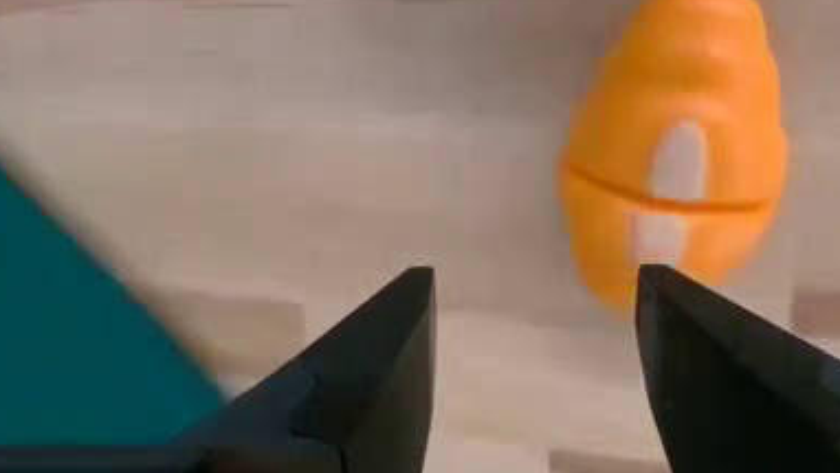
Q1. how much further does the gripper need to advance to be level with the orange toy at [676, 148]
A1. Around 2.3 centimetres forward.

Q2. The orange toy at [676, 148] — how much sideways and how much up or down to line up?
A2. The offset is 2.4 centimetres to the right and 1.6 centimetres up.

